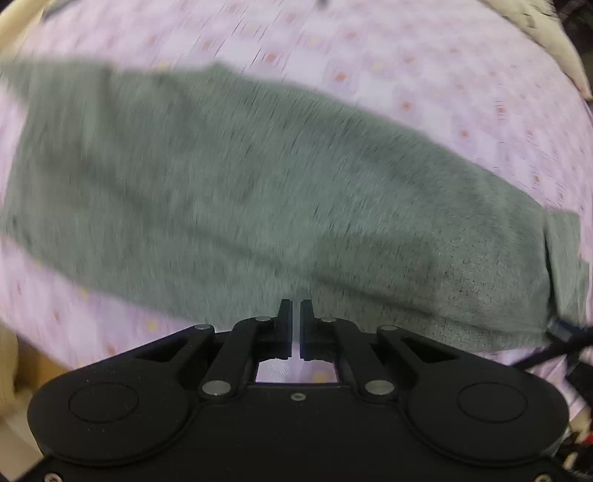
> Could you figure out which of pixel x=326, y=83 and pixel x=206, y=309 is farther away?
Pixel x=326, y=83
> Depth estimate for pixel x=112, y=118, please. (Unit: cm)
21.0 centimeters
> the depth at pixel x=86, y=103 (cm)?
20.8 centimeters
